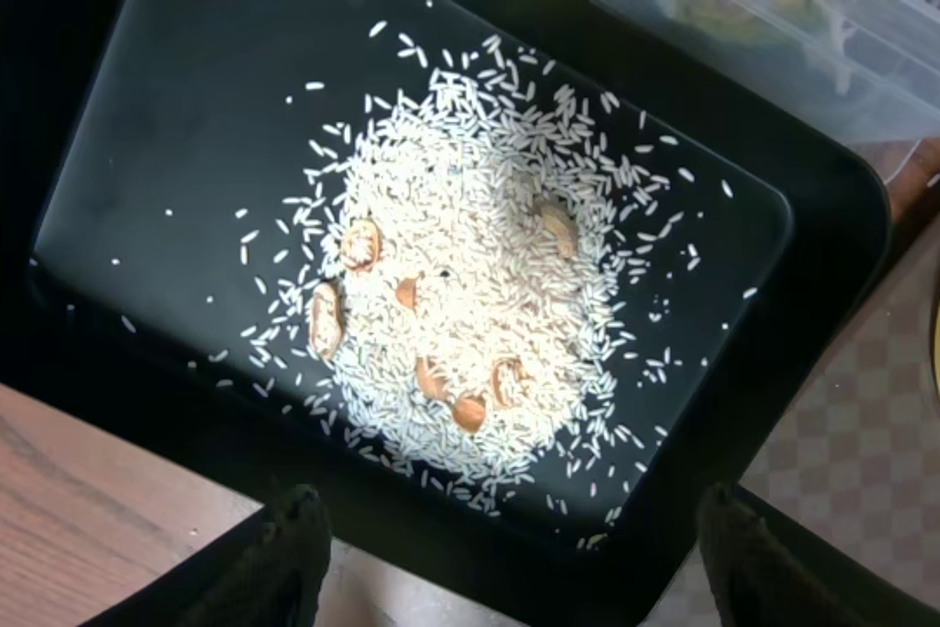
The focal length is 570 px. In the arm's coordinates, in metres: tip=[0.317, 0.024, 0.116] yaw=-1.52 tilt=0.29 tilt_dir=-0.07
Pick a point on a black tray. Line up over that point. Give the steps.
Black tray: pixel (105, 192)
Spot straight below the gripper: (494, 350)
Gap right in the picture ~ -0.143 m
Gap up in the picture ~ 0.056 m
Picture right, in the arm's axes = (cos(yaw), sin(yaw)) = (cos(-1.52), sin(-1.52)) = (0.051, -0.999)
Picture up, in the arm's axes = (-sin(yaw), cos(yaw)) = (0.999, 0.051)
Move = gap right * picture right + gap up * picture up = -0.143 * (0.051, -0.999) + 0.056 * (0.999, 0.051) = (0.049, 0.146) m
New position = tip + move = (0.317, 0.024) + (0.049, 0.146) = (0.366, 0.170) m
Length of the move = sqrt(0.049**2 + 0.146**2) = 0.154 m
Already lined up (within 0.02 m)? 0.154 >= 0.02, so no
